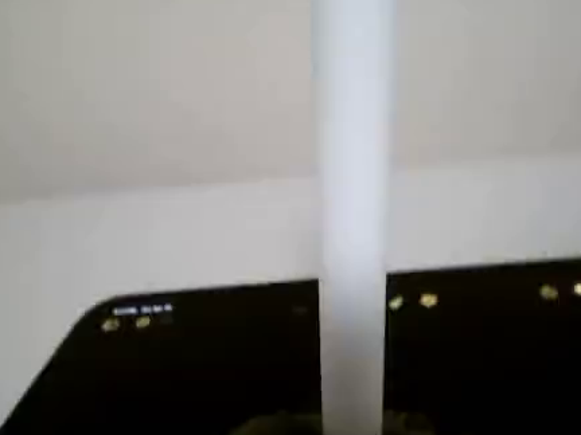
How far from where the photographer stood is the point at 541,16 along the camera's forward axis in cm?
24.9

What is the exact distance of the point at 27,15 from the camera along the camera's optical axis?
0.890ft

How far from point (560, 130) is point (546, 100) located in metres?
0.020

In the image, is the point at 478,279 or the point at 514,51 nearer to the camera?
the point at 478,279

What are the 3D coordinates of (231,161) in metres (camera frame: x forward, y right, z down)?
(0.298, -0.037, -0.036)

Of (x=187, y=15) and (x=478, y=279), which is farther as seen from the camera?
(x=187, y=15)

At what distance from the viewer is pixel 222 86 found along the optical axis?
27.6cm

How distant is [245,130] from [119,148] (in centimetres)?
8.5

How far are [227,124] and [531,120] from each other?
0.174 meters

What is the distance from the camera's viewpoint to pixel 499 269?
0.556ft

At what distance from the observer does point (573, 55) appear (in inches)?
10.01

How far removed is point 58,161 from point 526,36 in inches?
11.43

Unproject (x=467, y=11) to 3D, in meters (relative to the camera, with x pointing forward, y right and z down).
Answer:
(0.251, 0.091, -0.106)

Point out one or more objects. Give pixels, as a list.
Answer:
- pencil [354,156]

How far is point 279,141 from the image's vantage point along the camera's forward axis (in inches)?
11.35

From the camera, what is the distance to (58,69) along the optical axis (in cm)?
28.3

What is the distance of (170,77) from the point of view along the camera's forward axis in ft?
0.910
